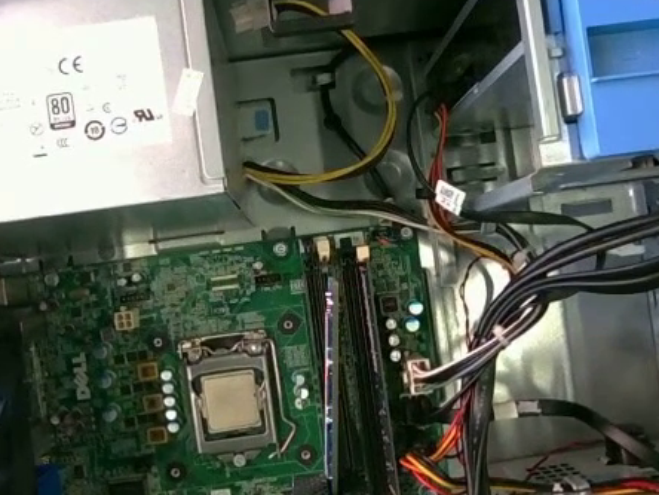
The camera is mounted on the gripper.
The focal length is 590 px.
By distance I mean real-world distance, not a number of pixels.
Prompt: Judging from the image, how far is the point at (x=117, y=28) from the point at (x=460, y=138)?
Response: Roughly 0.214 m in a straight line.

Prompt: Are the camera and the point at (x=218, y=140) more than 0.28 m apart? (Y/N)
Response: N

Prompt: camera to the point at (x=67, y=433) distance pls
Response: Approximately 0.322 m.

Prompt: From the camera, how far is the point at (x=460, y=138)?
Response: I'd say 0.350 m.

Prompt: Work out how far the point at (x=186, y=176) is from the point at (x=116, y=188).
Response: Estimated: 0.024 m.

